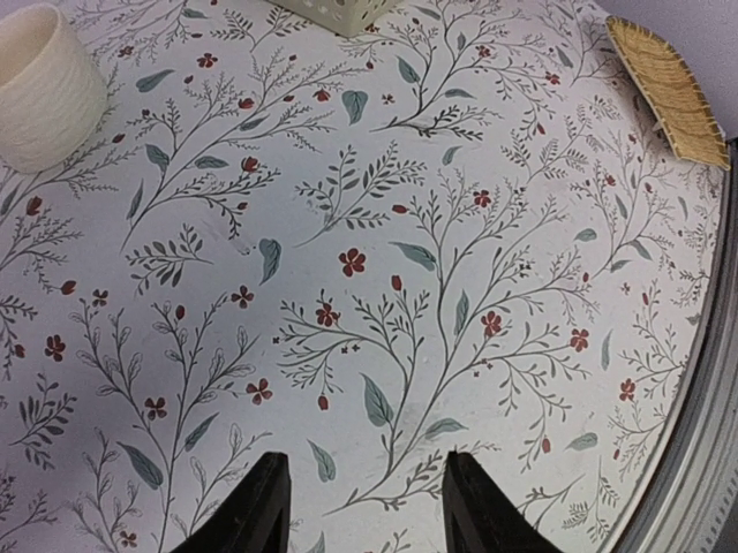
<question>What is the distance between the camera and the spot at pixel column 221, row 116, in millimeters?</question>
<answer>250 mm</answer>
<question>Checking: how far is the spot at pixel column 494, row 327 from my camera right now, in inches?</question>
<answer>9.4 in</answer>
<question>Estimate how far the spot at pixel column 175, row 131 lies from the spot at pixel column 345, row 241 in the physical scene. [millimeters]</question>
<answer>144 mm</answer>
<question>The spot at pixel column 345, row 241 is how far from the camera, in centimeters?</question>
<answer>23.8 cm</answer>
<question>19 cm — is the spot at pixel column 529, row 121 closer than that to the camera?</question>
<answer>no</answer>
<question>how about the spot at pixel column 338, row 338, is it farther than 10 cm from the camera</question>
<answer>yes</answer>
